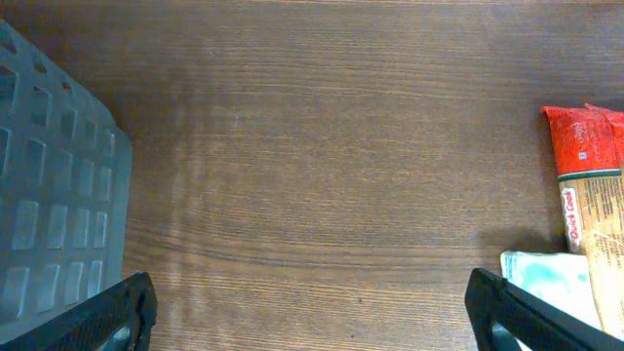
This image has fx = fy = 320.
can u tell if the grey basket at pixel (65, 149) is left or right of gripper
Reply in plain English. -> Left for the grey basket.
tcp to the grey basket along the approach axis, how far
Reply in plain English. -> I'd say 13.0 cm.
